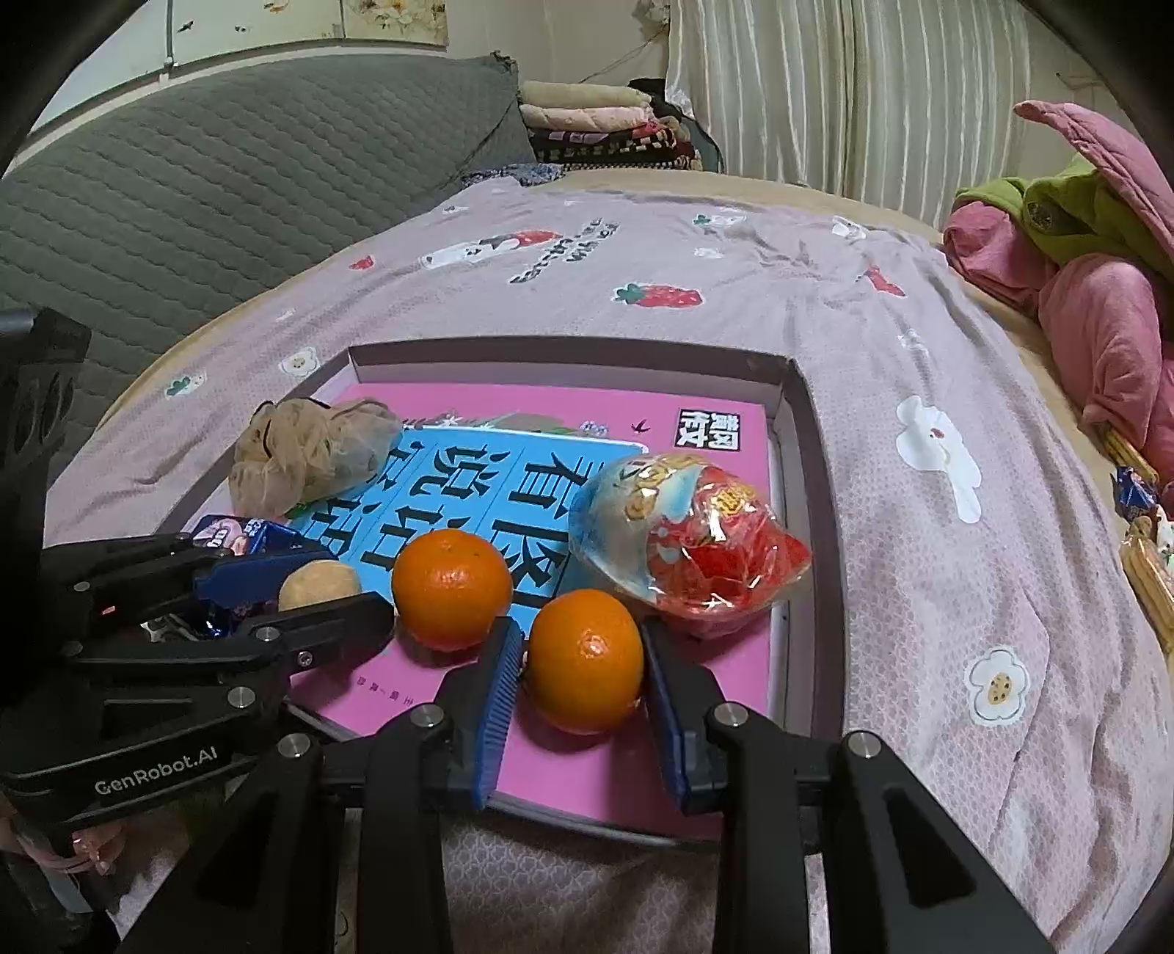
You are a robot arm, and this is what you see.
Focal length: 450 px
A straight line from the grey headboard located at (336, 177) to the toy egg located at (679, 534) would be 1.101 meters long.
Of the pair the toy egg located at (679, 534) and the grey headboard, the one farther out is the grey headboard.
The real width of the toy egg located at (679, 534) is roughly 0.043 meters.
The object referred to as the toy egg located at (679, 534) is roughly 0.062 meters long.
